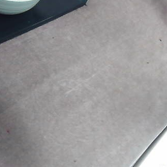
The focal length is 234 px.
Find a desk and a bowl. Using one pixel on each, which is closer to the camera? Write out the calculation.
Desk: pixel (87, 97), depth ≈ 35.4 cm
Bowl: pixel (7, 2), depth ≈ 27.9 cm
Compare the depths: 27.9 < 35.4
Closer: bowl
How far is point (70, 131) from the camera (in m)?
0.33
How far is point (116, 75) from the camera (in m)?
0.40
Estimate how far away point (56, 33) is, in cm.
36.4
